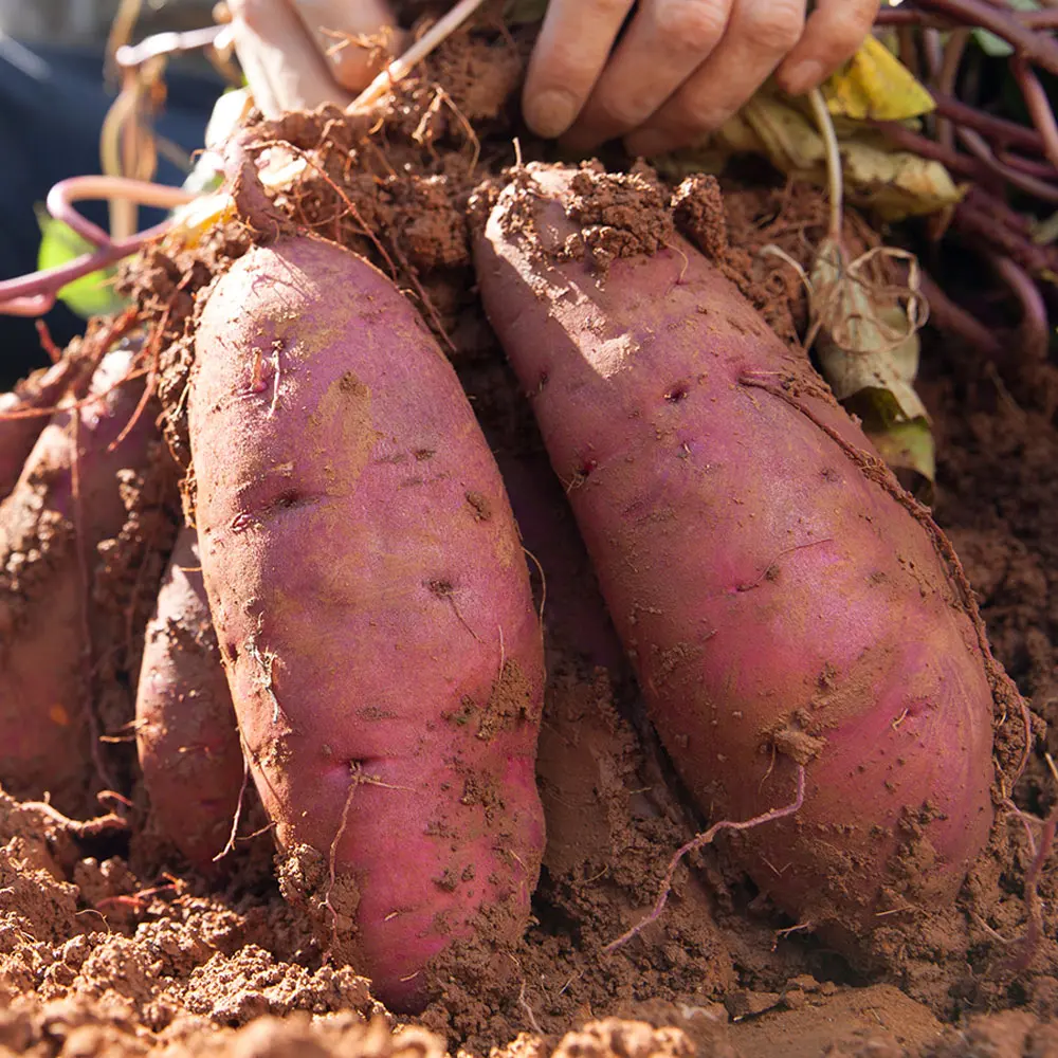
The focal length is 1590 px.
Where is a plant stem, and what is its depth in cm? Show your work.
Location: (831, 160)
Endpoints: (817, 88), (840, 237)
Size in pixels = sqrt((840 - 817)^2 + (237 - 88)^2) = 151 px
Physical size ≈ 4.1 cm
Distance = focal length * physical size / size in pixels = 1590 * 4.1 / 151 = 43.2 cm
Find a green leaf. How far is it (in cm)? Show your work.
Location: (85, 287)
Endpoints: (36, 211), (108, 314)
Size in pixels = sqrt((108 - 36)^2 + (314 - 211)^2) = 126 px
Physical size ≈ 4.7 cm
Distance = focal length * physical size / size in pixels = 1590 * 4.7 / 126 = 59.3 cm
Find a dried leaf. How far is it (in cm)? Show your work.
Location: (806, 159)
Endpoints: (658, 159), (961, 190)
Size in pixels = sqrt((961 - 658)^2 + (190 - 159)^2) = 305 px
Physical size ≈ 8.4 cm
Distance = focal length * physical size / size in pixels = 1590 * 8.4 / 305 = 43.8 cm
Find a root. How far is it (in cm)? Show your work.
Location: (700, 844)
Endpoints: (603, 948), (804, 774)
Size in pixels = sqrt((804 - 603)^2 + (948 - 774)^2) = 266 px
Physical size ≈ 5.9 cm
Distance = focal length * physical size / size in pixels = 1590 * 5.9 / 266 = 35.3 cm
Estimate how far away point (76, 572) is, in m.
0.442
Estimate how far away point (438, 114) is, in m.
0.417
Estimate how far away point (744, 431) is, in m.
0.370
